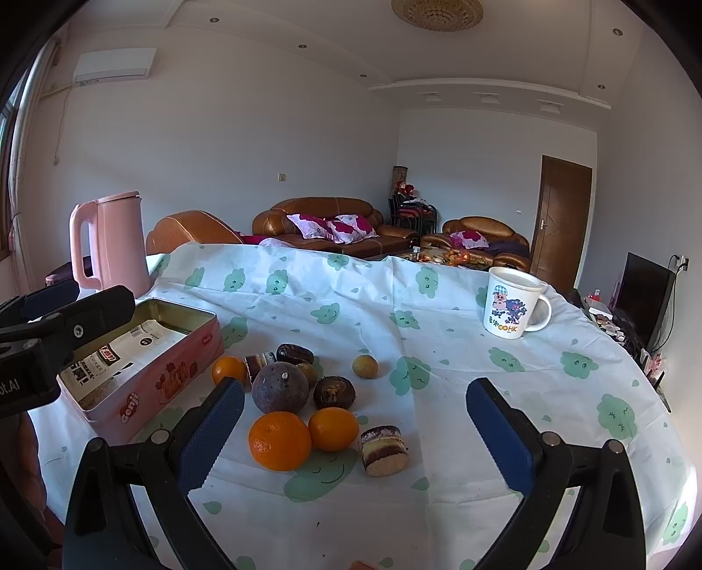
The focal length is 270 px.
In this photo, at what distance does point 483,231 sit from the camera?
352.7 cm

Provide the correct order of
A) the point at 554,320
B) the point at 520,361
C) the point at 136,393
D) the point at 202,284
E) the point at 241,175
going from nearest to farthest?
1. the point at 136,393
2. the point at 520,361
3. the point at 554,320
4. the point at 202,284
5. the point at 241,175

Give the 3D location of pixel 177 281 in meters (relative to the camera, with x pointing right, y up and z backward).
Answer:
(-0.382, 0.044, -0.488)

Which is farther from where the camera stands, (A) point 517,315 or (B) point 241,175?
(B) point 241,175

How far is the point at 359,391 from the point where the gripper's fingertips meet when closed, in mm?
145

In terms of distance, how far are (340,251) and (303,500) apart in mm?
2515

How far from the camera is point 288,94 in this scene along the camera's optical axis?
242.2cm

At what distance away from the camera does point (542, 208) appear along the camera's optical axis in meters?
3.23

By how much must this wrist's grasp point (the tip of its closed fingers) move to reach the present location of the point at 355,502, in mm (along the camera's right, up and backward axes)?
(-1, -102, -20)

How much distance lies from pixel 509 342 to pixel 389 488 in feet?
1.03

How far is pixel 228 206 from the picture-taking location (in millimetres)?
2431

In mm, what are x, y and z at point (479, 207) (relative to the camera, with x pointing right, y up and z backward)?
(2014, 1529, -3832)

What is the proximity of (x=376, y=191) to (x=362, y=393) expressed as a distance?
4439 mm

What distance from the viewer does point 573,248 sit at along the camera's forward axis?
3067mm

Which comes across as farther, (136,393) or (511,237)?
(511,237)

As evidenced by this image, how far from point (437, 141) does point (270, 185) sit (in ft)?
9.94

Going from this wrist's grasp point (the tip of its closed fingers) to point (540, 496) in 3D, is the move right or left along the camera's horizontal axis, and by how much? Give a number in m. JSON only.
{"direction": "right", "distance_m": 0.043}

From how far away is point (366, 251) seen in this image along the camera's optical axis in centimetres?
284.7

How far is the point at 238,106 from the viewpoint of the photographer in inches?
81.15

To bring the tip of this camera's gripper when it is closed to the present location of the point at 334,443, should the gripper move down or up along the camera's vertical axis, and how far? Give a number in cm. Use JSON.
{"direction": "down", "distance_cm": 7.0}

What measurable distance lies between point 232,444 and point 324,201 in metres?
3.31

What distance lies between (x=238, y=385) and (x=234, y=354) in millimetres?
223

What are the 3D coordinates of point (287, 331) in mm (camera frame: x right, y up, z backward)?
(-93, -40, -365)

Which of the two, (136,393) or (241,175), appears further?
(241,175)

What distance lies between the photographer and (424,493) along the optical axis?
15.3 cm

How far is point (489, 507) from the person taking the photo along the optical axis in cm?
13.5

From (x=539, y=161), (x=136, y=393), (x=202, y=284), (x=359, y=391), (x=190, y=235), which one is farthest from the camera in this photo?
(x=539, y=161)
